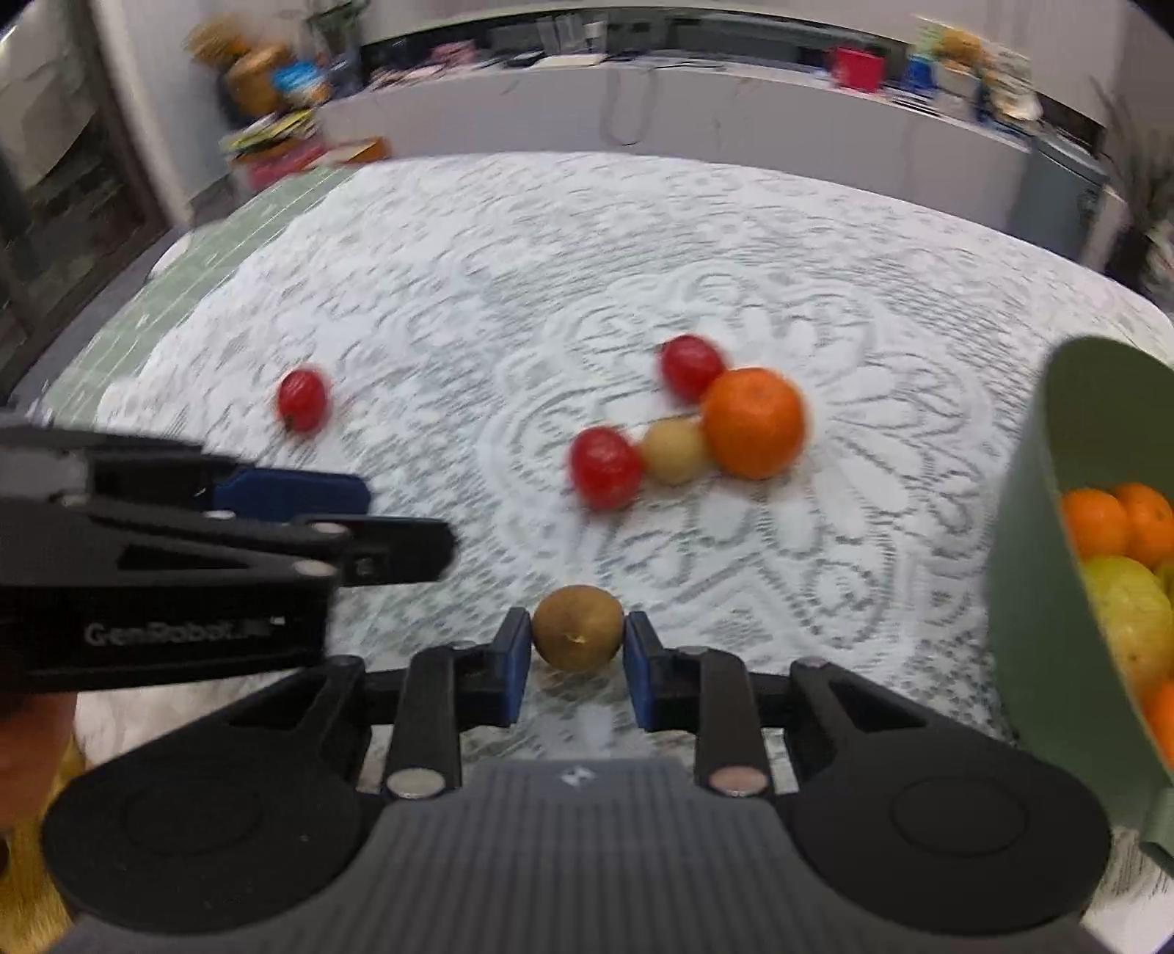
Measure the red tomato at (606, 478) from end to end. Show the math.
True span: about 3.0 cm
Edges: (606, 427), (606, 509)
Span in the image = 509 - 427 = 82 px
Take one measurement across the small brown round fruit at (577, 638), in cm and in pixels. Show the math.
True span: about 2.3 cm
Edges: (577, 585), (577, 672)
Span in the image = 672 - 585 = 87 px
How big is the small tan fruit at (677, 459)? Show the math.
True span: about 2.5 cm
Edges: (663, 419), (685, 483)
Span in the image = sqrt((685 - 663)^2 + (483 - 419)^2) = 68 px
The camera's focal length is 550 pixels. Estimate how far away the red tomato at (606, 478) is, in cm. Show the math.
Depth = focal length * true span / span in the image = 550 * 3.0 / 82 = 20.1 cm
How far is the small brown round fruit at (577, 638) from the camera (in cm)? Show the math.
Depth = focal length * true span / span in the image = 550 * 2.3 / 87 = 14.5 cm
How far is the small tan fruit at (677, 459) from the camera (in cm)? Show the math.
Depth = focal length * true span / span in the image = 550 * 2.5 / 68 = 20.2 cm
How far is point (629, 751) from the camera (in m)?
0.157
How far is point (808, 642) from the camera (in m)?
0.172
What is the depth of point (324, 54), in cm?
146.8
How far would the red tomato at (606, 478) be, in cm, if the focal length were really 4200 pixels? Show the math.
Depth = focal length * true span / span in the image = 4200 * 3.0 / 82 = 153.7 cm
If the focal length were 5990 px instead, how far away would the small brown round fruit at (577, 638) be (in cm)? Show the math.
Depth = focal length * true span / span in the image = 5990 * 2.3 / 87 = 158.4 cm
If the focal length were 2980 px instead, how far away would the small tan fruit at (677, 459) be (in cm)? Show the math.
Depth = focal length * true span / span in the image = 2980 * 2.5 / 68 = 109.6 cm
